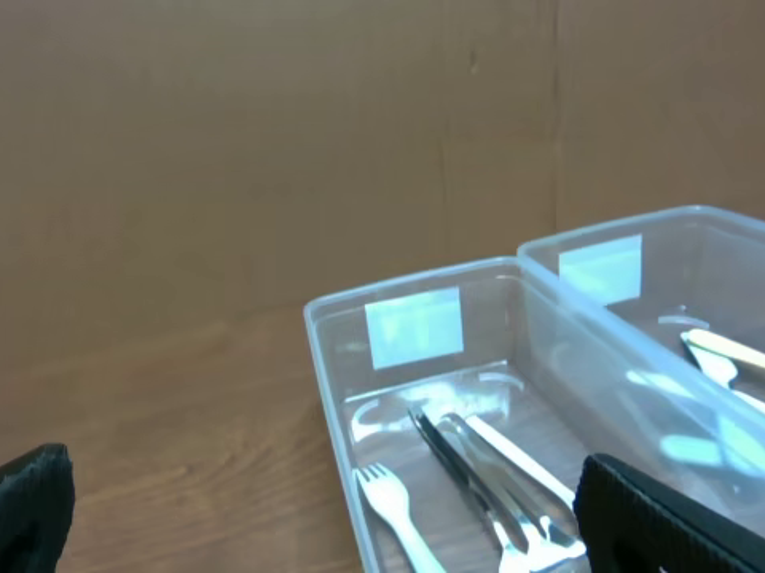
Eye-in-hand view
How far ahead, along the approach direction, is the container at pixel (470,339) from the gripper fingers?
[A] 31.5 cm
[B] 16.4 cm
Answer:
[A] 31.5 cm
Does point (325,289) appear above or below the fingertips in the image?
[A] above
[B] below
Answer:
[A] above
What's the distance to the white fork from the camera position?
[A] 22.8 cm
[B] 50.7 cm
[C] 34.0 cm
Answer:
[C] 34.0 cm
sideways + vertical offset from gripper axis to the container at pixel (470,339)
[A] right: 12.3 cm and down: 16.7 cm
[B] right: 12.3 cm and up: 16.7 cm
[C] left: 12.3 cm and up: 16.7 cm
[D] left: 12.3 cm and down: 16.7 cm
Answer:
[A] right: 12.3 cm and down: 16.7 cm
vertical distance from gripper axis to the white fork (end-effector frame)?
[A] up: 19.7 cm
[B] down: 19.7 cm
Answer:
[B] down: 19.7 cm
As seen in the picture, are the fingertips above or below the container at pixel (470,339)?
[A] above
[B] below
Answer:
[B] below
